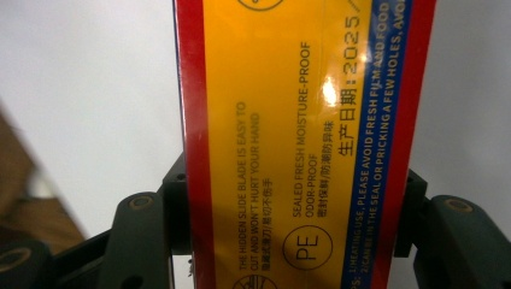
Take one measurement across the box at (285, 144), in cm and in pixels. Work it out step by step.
Physical size ~ 5.6 cm
Endpoints: (184, 144), (410, 144)
Size in pixels = 410 - 184 = 226 px
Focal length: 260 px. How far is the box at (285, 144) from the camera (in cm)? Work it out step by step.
Distance = focal length * physical size / size in pixels = 260 * 5.6 / 226 = 6.4 cm
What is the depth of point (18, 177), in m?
0.225
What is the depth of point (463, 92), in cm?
11.7
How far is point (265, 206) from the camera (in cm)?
7.0
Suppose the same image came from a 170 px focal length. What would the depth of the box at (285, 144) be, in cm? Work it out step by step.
Distance = focal length * physical size / size in pixels = 170 * 5.6 / 226 = 4.2 cm
